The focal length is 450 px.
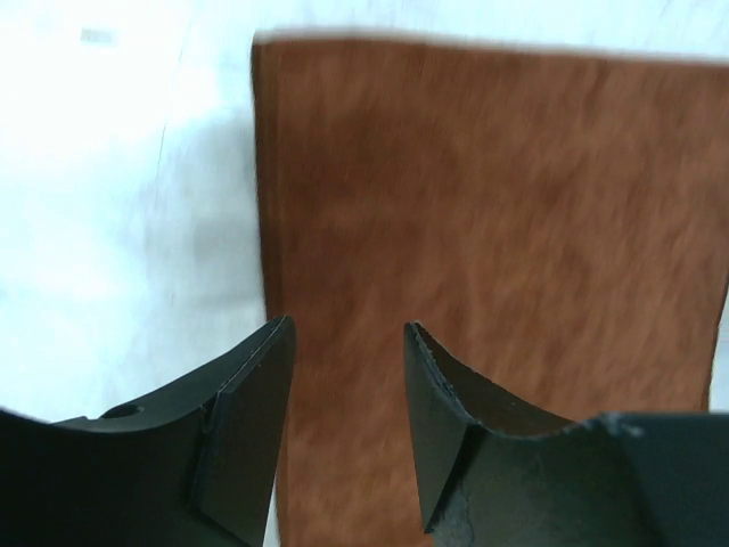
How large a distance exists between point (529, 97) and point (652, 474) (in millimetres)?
215

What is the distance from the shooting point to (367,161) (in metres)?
0.197

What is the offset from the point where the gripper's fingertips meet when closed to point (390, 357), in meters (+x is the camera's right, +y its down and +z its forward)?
(0.019, 0.023, 0.081)

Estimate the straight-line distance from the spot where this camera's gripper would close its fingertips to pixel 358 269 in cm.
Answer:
6.5

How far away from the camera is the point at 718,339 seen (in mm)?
314

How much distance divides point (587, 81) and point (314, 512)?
26.5cm

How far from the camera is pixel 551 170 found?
226 mm

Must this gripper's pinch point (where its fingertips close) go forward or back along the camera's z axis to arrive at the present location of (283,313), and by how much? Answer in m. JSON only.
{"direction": "forward", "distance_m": 0.057}

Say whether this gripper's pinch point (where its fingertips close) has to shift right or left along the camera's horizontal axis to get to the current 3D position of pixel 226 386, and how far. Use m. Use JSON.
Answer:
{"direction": "left", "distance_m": 0.022}

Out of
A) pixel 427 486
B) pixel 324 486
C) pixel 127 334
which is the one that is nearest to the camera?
pixel 427 486

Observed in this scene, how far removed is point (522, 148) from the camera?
218 mm

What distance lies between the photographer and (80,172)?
17.0cm

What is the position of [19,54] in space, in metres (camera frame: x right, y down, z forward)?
(-0.119, -0.078, 0.154)

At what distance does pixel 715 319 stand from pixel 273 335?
31.7 cm

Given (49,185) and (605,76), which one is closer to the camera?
(49,185)

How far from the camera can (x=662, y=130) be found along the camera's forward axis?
0.240 meters

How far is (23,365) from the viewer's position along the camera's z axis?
0.184m

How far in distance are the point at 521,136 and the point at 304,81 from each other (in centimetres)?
10.7

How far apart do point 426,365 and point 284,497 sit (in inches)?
6.89

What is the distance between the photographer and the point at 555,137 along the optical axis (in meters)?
0.221

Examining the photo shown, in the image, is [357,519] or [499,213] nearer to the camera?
[499,213]

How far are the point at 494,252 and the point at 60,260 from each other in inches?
7.69

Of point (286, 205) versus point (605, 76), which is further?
point (605, 76)

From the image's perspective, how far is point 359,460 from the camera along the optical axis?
24.4cm

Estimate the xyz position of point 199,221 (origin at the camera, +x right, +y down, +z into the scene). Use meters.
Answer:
(-0.068, -0.024, 0.188)

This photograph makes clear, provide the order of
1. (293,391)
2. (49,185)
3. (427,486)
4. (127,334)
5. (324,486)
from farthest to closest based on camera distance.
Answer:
1. (324,486)
2. (293,391)
3. (127,334)
4. (49,185)
5. (427,486)

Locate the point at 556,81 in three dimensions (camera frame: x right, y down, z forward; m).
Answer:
(0.094, -0.095, 0.214)
